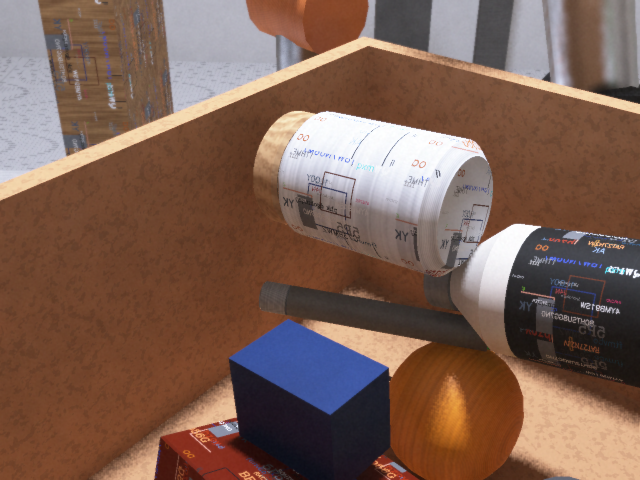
Question: Next: the marker at (370, 315) or the jar at (376, 188), which is closer to the camera? Tell me briefly.
Answer: The jar, it seems.

Question: does the block at (312, 402) exceed 100 millimeters in distance from the camera
True or false?
Answer: True.

Question: Can you measure pixel (378, 60) to the jar at (376, 188)? Tell me briefly.
Answer: 164 millimeters or so.

Question: What's the camera's distance to the bottle at (552, 299)? Tell me briefly.
Answer: I'd say 315 millimeters.

Question: What is the distance between the camera and pixel (378, 60)? Tell me briefly.
Answer: About 469 millimeters.

